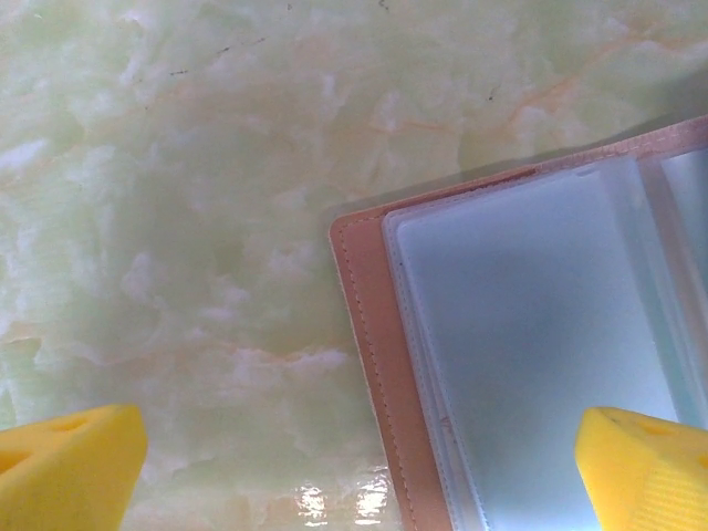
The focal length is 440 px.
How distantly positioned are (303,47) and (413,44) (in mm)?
33

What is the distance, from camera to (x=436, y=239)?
0.386 feet

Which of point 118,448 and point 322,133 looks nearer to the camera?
point 118,448

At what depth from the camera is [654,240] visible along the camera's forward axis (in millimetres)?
105

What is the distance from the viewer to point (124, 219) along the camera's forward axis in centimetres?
14.0

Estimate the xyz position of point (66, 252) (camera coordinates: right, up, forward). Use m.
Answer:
(-0.095, 0.004, 0.143)

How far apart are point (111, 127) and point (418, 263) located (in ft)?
0.359

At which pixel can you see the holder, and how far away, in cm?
(521,332), 10.8 cm

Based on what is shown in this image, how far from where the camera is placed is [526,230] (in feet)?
0.355

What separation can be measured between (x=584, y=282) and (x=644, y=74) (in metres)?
0.062

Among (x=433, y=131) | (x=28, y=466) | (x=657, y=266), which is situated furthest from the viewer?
(x=433, y=131)

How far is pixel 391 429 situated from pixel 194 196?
0.093 meters

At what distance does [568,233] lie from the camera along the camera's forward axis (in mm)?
107

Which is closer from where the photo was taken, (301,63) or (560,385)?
(560,385)

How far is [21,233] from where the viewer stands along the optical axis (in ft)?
0.477

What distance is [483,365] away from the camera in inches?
4.34

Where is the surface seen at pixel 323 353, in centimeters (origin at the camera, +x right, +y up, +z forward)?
(-0.9, -2.6, 12.9)

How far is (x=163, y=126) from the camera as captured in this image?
139mm
